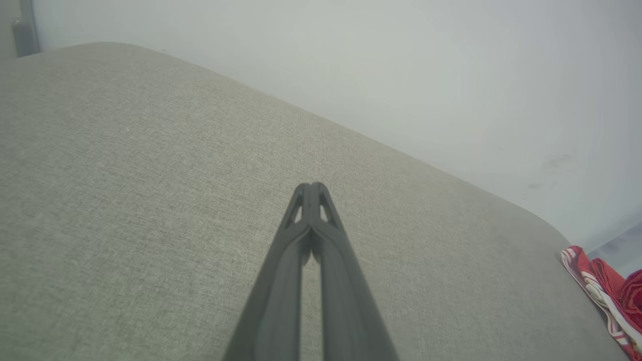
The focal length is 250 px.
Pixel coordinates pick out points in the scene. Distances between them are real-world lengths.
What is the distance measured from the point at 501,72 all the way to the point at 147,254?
29.89 inches

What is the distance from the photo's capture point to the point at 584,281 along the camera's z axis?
39.8 centimetres

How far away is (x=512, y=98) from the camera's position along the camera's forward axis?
2.020 feet

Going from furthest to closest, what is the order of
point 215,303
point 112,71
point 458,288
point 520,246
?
point 520,246 → point 112,71 → point 458,288 → point 215,303

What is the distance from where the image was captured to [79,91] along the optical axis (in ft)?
0.866

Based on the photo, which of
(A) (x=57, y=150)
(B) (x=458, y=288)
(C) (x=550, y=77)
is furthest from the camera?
(C) (x=550, y=77)

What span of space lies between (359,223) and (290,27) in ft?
1.603

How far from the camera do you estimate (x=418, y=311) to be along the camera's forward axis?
23.1 cm

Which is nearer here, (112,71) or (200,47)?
(112,71)

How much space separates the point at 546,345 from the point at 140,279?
41.9cm

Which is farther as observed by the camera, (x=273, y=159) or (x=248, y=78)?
(x=248, y=78)

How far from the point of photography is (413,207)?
348mm

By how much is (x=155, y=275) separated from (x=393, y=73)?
1.990 ft

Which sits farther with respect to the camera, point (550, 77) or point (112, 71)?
point (550, 77)

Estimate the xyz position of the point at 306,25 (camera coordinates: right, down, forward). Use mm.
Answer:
(-34, -332, 547)

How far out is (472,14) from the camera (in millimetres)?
517

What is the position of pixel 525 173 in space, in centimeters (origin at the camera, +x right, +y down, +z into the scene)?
(63.0, 0.5, 74.1)

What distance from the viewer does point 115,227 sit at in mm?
176

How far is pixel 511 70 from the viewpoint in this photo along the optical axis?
1.899ft

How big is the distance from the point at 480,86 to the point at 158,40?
80.5cm

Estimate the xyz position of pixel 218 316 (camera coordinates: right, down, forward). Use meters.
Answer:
(-0.072, 0.100, 0.166)

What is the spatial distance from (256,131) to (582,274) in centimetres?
60.2

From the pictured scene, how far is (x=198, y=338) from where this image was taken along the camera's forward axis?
0.505 feet
